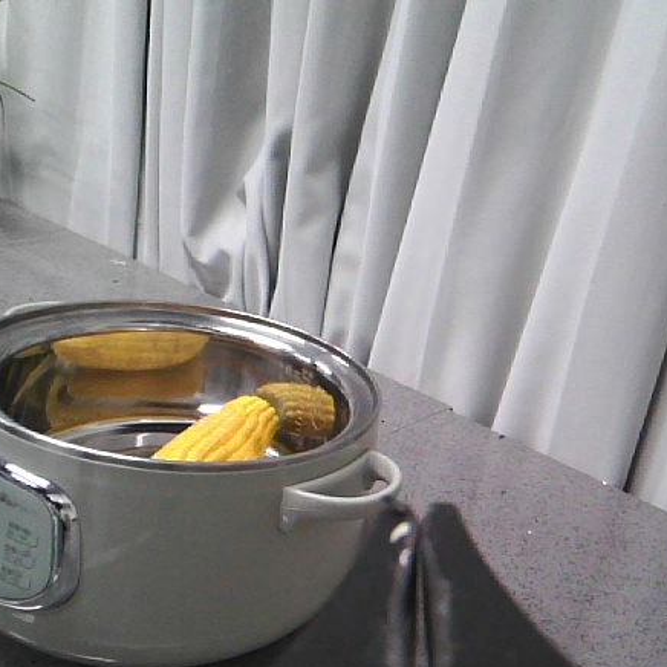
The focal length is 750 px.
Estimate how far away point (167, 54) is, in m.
0.963
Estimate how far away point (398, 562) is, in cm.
9.2
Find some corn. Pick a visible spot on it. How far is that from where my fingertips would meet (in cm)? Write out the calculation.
Where the fingertips would meet: at (426, 554), depth: about 11.7 cm
Corn: at (118, 351), depth: about 52.2 cm
Forward = object depth - fingertip depth = 52.2 - 11.7 = 40.5 cm
Right of the fingertips: about -21.1 cm
Down from the fingertips: about -3.2 cm
Total distance = sqrt(forward^2 + right^2 + down^2) = sqrt(40.5^2 + (-21.1)^2 + (-3.2)^2) = 45.8 cm
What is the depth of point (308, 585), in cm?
41.6
